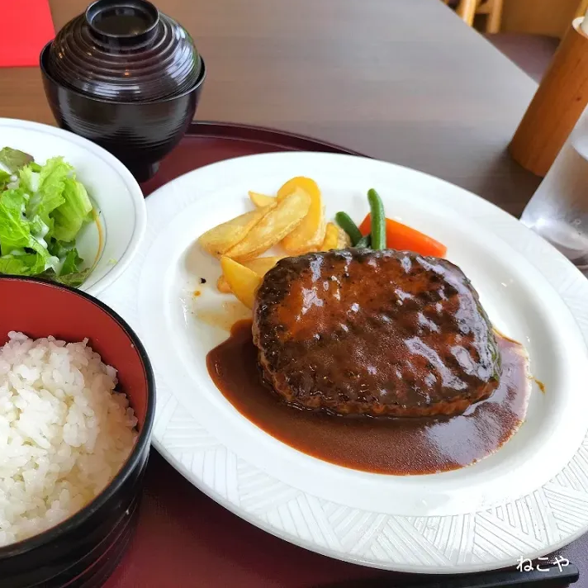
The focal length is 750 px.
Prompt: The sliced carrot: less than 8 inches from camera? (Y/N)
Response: N

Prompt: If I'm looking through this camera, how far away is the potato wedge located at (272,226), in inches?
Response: 17.2 inches

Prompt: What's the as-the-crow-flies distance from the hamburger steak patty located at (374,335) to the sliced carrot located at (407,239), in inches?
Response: 4.0 inches

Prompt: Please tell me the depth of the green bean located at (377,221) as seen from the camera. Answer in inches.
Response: 17.6 inches

